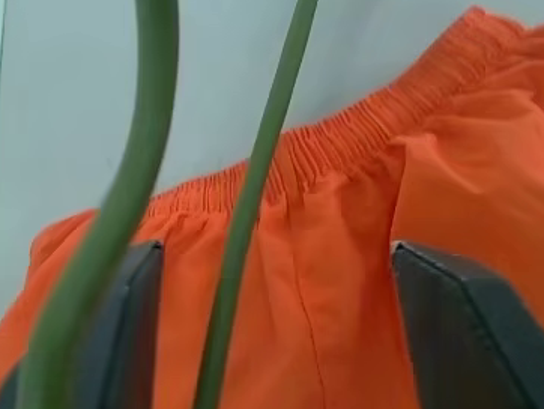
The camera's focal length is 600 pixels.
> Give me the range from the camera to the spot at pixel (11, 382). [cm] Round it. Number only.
7
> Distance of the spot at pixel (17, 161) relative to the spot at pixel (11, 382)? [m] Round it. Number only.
0.32
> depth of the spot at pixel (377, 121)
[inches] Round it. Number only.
10
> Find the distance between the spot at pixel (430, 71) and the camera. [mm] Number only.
252
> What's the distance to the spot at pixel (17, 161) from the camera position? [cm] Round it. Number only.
36
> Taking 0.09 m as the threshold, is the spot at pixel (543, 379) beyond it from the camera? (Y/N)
N
